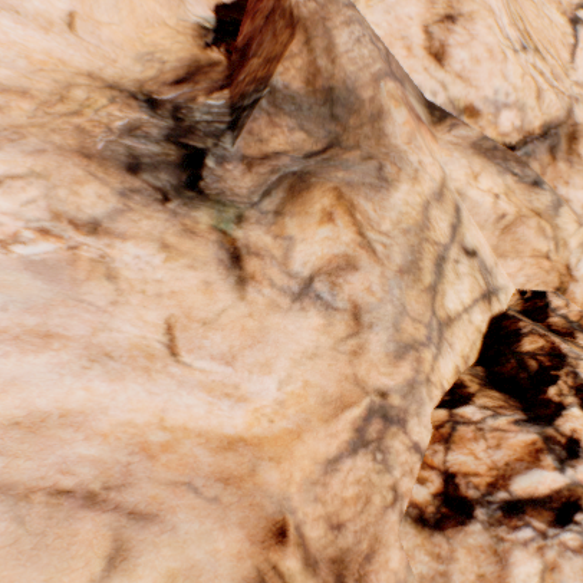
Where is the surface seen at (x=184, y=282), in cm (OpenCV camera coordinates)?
(-107, -7, 490)

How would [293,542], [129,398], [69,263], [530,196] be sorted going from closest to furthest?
[293,542], [129,398], [69,263], [530,196]

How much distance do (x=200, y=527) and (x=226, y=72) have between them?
6850 mm

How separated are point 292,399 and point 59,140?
3.97 meters

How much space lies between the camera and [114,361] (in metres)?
3.88

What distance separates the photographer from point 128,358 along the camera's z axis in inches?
157

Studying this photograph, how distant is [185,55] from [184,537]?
289 inches

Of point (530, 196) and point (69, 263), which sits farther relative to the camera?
point (530, 196)

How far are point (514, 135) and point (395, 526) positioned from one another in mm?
8412

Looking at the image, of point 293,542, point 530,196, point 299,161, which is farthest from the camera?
point 530,196

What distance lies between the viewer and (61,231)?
485 cm

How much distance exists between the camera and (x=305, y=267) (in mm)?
5231

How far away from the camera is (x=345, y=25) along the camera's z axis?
276 inches

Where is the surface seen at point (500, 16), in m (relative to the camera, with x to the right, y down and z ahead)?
(4.19, -5.40, 9.24)

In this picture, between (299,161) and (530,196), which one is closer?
(299,161)

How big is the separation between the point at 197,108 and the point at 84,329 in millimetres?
4267

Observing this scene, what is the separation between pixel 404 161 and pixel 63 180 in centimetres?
416

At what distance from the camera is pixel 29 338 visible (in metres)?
3.68

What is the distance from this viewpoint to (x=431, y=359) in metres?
4.94

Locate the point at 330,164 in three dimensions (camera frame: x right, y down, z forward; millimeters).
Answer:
(549, -1620, 6126)

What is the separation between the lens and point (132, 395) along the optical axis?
371 cm

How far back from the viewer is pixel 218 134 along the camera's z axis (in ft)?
21.9

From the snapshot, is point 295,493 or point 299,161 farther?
point 299,161
